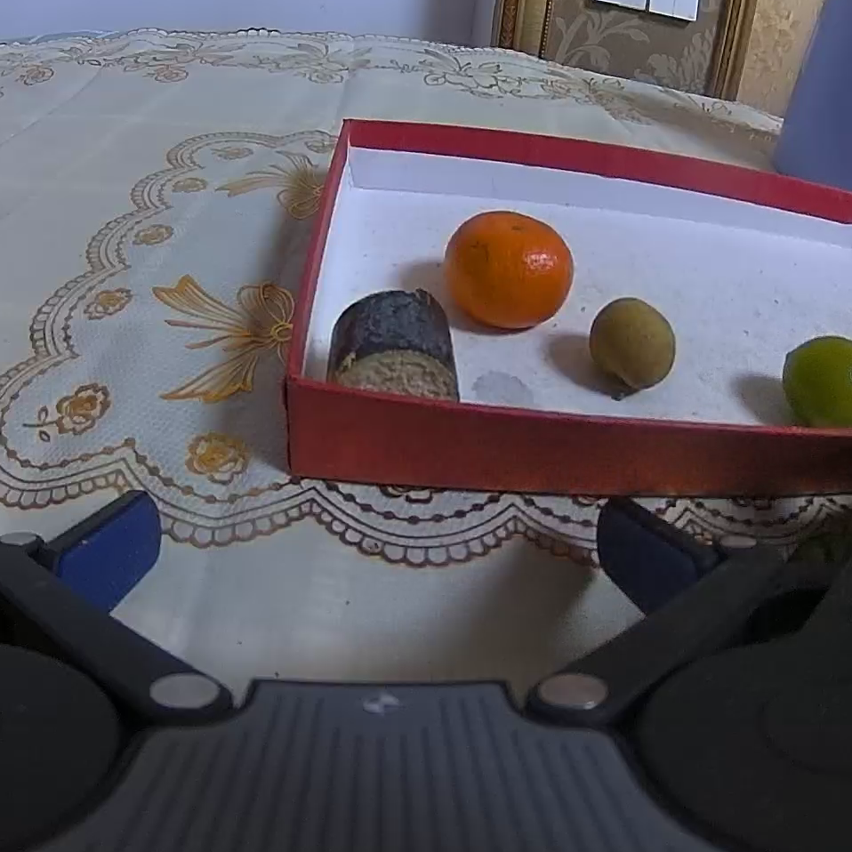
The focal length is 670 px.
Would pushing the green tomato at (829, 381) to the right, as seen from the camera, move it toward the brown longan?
no

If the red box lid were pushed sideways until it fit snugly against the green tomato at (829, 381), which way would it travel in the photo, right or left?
right

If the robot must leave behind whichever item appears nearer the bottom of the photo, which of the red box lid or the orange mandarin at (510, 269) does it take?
the orange mandarin

